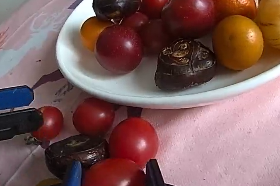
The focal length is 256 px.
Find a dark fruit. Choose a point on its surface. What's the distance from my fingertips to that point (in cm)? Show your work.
Where the fingertips would meet: pixel (116, 172), depth ≈ 12.9 cm
Dark fruit: pixel (75, 151), depth ≈ 15.2 cm
Forward = object depth - fingertip depth = 15.2 - 12.9 = 2.3 cm
Right of the fingertips ≈ -2.5 cm
Down from the fingertips ≈ -0.7 cm
Distance = sqrt(forward^2 + right^2 + down^2) = sqrt(2.3^2 + (-2.5)^2 + (-0.7)^2) = 3.5 cm
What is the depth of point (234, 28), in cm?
14.6
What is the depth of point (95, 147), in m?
0.152
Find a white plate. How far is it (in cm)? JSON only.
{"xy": [195, 98], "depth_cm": 13.3}
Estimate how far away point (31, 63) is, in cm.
31.8
